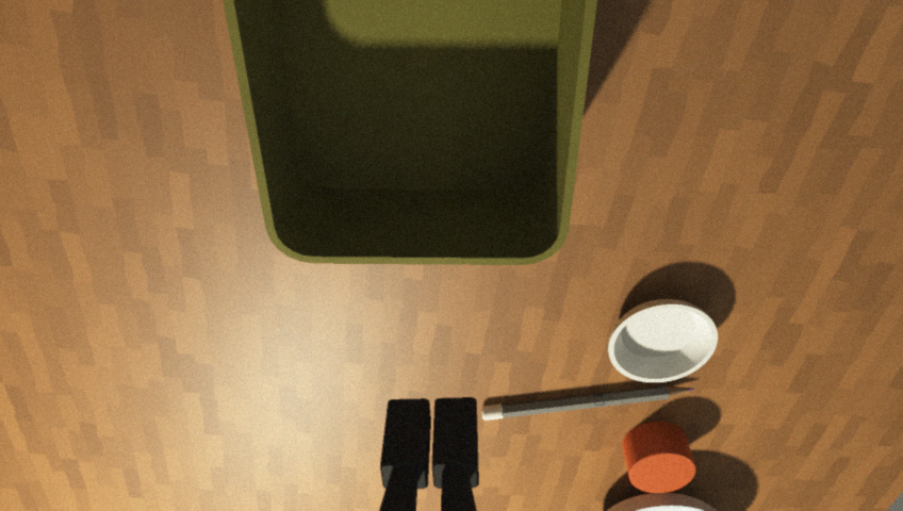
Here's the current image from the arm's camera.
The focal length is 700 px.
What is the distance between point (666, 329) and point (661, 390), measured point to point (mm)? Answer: 52
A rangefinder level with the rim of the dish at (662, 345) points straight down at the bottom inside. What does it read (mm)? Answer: 12
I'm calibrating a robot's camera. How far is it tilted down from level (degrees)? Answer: 53
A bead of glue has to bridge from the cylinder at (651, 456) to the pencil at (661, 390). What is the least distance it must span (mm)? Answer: 28
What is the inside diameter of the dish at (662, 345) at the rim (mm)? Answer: 58
